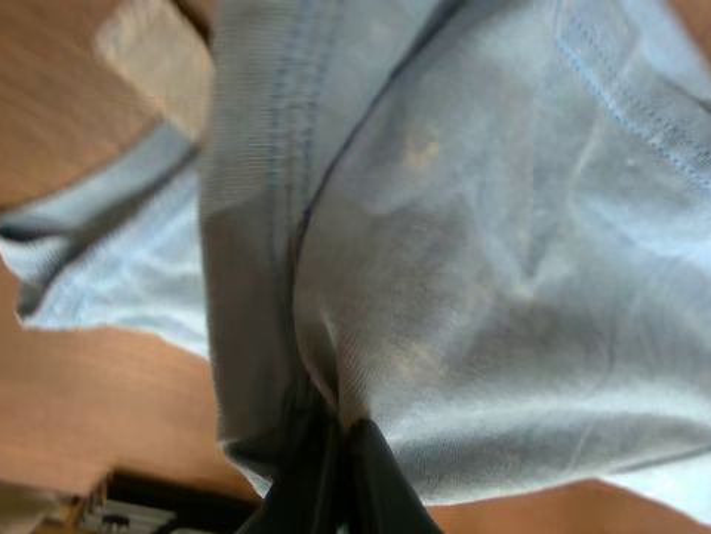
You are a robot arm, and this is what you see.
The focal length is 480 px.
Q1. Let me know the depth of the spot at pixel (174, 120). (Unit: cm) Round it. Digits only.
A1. 14

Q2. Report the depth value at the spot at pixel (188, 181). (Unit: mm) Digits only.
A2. 156

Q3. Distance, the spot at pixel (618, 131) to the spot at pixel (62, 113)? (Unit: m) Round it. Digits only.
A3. 0.17

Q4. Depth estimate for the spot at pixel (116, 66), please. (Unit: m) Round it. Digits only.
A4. 0.13

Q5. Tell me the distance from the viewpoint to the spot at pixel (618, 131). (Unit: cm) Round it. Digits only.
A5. 15

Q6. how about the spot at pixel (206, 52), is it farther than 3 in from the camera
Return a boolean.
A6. True

